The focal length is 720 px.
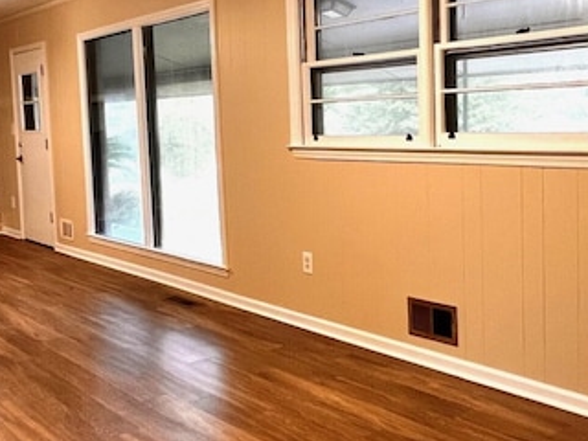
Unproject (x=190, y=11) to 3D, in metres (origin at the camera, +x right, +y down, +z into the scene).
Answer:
(-0.70, -1.40, 4.68)

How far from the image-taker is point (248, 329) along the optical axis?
422 cm

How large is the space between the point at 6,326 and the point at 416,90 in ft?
9.20

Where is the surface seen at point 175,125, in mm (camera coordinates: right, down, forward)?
(-875, -698, 5190)

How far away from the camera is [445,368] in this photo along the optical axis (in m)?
3.56

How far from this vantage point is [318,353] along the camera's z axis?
3.82 m

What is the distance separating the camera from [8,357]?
12.4ft

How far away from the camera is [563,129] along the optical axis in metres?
3.05

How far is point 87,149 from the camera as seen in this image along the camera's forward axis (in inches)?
239

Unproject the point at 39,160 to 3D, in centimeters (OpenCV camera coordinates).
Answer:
(-252, -59, 686)

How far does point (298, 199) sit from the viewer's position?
416 cm

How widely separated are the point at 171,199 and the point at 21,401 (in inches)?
93.5

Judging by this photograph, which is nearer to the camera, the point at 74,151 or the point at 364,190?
the point at 364,190

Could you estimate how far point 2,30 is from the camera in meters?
7.15

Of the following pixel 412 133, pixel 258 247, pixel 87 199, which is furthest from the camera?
pixel 87 199

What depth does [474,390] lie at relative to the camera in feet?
11.0

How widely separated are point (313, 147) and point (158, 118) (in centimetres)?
179

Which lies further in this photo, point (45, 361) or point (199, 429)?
point (45, 361)

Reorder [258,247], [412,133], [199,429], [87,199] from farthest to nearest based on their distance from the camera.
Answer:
[87,199] → [258,247] → [412,133] → [199,429]

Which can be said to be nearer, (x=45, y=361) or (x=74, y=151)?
(x=45, y=361)

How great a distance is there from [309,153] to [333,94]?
351mm

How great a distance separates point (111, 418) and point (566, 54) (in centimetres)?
241

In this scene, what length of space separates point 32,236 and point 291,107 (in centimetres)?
419
